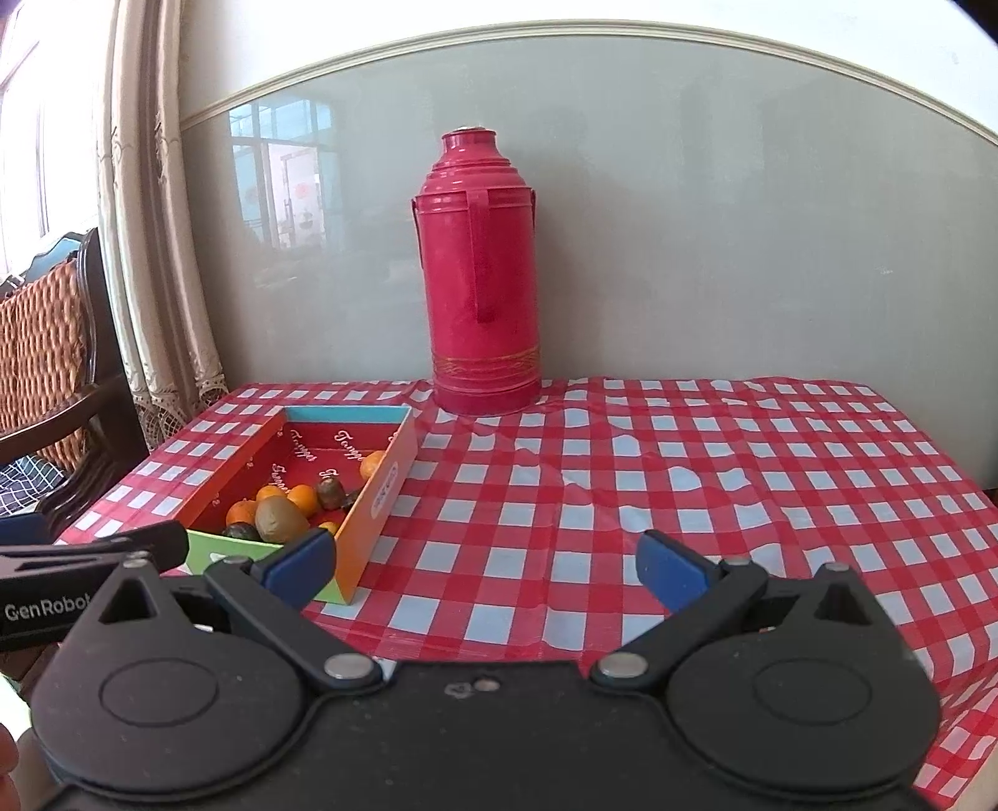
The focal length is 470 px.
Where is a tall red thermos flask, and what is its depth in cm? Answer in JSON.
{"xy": [473, 209], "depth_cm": 45.4}
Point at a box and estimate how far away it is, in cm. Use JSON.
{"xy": [306, 443], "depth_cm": 54.0}
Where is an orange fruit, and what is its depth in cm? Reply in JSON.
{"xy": [303, 491], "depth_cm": 41.2}
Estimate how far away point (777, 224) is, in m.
0.552
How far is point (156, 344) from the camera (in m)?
0.668
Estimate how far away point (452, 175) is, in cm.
48.6
